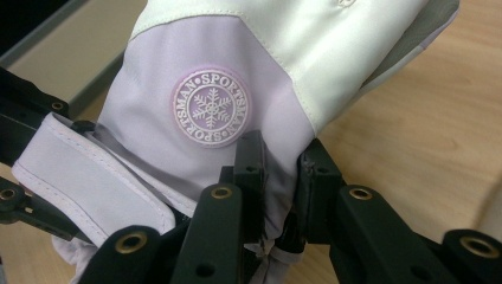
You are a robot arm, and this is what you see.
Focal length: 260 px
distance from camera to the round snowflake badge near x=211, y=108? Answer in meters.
The estimated depth of the round snowflake badge near x=211, y=108 from the camera is 0.093 meters.
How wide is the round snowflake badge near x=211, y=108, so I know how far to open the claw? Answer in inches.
The real width of the round snowflake badge near x=211, y=108 is roughly 1.1 inches.
